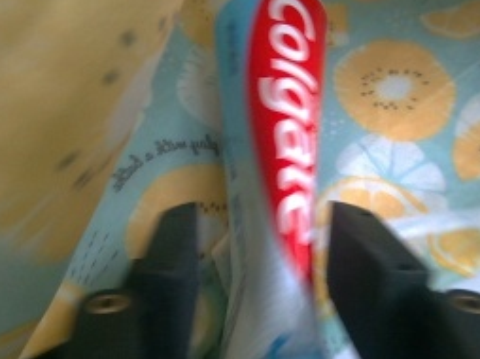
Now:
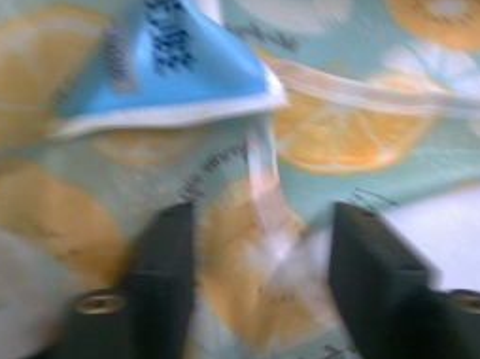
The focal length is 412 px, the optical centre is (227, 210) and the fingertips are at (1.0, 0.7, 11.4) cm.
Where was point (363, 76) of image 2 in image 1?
[321, 185]
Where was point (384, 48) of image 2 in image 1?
[339, 149]
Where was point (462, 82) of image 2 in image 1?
[411, 177]
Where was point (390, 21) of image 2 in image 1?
[343, 115]
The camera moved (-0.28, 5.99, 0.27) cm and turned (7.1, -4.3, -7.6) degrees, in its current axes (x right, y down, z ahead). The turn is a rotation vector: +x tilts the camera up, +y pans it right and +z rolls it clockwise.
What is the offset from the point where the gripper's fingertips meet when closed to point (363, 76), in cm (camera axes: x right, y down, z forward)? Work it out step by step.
Match in image 1: (321, 185)
Lens distortion: small
With the camera's turn undone = (321, 185) rotated by (-7.1, 4.3, 7.6) degrees = (353, 251)
Parallax in y = 251 − 76 = 175 px
Pixels from centre = 251 − 210 = 41 px
Depth = (focal length × move down − pixels from centre × move ahead) / parallax = (412 × 5.99 − 41 × 0.27) / 175 = (2467.88 − 11.07) / 175 = 2456.81 / 175 = 14.0 cm
Right of the camera = (x − centre x) × depth / focal length = (363 − 227) × 14.0 / 412 = 4.6 cm
Down from the camera = (y − centre y) × depth / focal length = (76 − 210) × 14.0 / 412 = -4.6 cm
Offset = (right, down, depth) − fingertips = (4.6, -4.6, 14.0) − (1.0, 0.7, 11.4) = (3.6, -5.3, 2.6) cm
Between the fingers? no
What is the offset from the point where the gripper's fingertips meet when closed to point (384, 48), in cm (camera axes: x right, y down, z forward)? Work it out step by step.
Match in image 1: (339, 149)
Lens distortion: small
With the camera's turn undone = (339, 149) rotated by (-7.1, 4.3, 7.6) degrees = (376, 217)
Parallax in y = 217 − 48 = 169 px
Pixels from centre = 217 − 210 = 7 px
Depth = (focal length × move down − pixels from centre × move ahead) / parallax = (412 × 5.99 − 7 × 0.27) / 169 = (2467.88 − 1.89) / 169 = 2465.99 / 169 = 14.6 cm
Right of the camera = (x − centre x) × depth / focal length = (384 − 227) × 14.6 / 412 = 5.6 cm
Down from the camera = (y − centre y) × depth / focal length = (48 − 210) × 14.6 / 412 = -5.7 cm
Offset = (right, down, depth) − fingertips = (5.6, -5.7, 14.6) − (1.0, 0.7, 11.4) = (4.6, -6.4, 3.2) cm
Between the fingers? no
